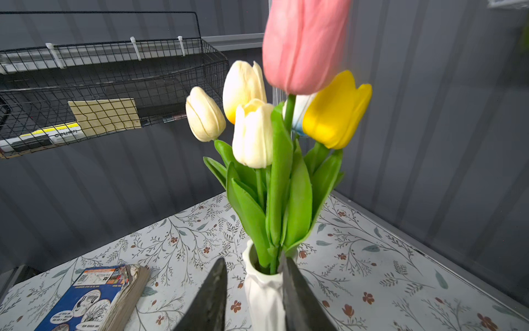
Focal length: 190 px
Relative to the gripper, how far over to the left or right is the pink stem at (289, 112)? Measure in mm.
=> 17 mm right.
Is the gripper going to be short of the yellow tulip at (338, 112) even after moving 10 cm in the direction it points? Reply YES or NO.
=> NO.
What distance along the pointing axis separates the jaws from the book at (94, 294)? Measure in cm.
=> 12.1 cm.
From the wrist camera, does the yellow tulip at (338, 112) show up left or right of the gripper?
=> Right.
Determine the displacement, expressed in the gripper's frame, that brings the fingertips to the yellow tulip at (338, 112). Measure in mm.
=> 48 mm right, 63 mm up, 50 mm forward.
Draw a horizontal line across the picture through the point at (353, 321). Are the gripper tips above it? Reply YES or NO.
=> YES.
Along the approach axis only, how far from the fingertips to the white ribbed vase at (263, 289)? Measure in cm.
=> 3.8 cm.
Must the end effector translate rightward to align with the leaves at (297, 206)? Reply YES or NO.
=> YES.
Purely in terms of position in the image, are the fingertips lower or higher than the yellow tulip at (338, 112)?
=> Lower.
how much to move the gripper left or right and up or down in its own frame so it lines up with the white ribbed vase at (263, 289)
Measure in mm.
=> 6 mm right, 81 mm down.
